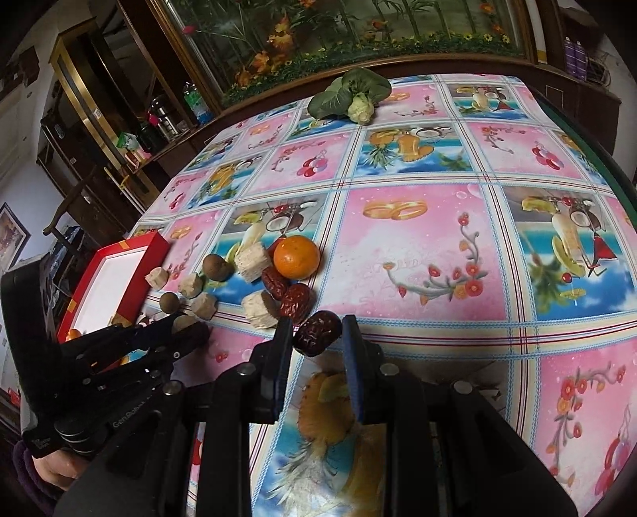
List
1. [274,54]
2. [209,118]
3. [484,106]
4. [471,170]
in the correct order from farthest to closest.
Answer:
[209,118]
[274,54]
[484,106]
[471,170]

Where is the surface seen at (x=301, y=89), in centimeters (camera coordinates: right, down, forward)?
(-8.1, -83.7, 100.5)

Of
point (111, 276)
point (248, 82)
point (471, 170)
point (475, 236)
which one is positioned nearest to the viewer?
point (475, 236)

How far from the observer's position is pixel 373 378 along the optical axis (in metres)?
0.074

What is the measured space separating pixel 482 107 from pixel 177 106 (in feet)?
5.451

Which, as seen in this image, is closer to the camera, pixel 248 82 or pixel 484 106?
pixel 484 106

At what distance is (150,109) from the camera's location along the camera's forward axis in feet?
4.305

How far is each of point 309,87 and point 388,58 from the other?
410 millimetres

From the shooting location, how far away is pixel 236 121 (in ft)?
4.012

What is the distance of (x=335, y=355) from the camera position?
0.136 meters

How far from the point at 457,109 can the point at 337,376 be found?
388mm

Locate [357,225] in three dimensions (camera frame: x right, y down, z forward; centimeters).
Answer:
(3.1, -2.7, 19.5)

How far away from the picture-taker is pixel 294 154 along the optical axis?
0.328m

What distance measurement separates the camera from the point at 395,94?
1.143 feet

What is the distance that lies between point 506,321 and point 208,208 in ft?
1.171

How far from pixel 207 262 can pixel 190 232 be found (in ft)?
0.422

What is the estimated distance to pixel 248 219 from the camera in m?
0.258

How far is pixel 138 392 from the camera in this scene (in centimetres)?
9.2

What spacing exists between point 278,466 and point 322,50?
4.606 feet

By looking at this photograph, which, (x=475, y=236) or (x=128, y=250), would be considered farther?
(x=128, y=250)

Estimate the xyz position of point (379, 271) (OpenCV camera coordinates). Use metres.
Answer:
(0.041, 0.009, 0.161)

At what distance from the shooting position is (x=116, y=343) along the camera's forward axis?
5.41 inches

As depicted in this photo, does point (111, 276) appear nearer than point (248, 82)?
Yes
